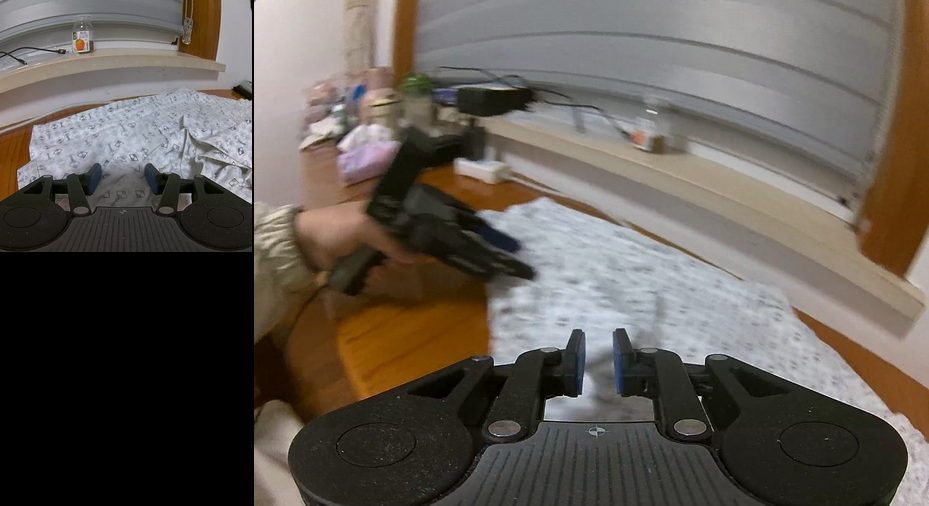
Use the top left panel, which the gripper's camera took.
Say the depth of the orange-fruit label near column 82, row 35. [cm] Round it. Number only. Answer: 24
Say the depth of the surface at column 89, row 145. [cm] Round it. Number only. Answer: 18
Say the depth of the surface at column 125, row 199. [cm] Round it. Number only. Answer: 13
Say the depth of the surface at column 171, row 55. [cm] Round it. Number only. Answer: 30
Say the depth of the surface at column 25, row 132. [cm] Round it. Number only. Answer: 22
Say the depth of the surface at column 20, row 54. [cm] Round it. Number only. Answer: 23
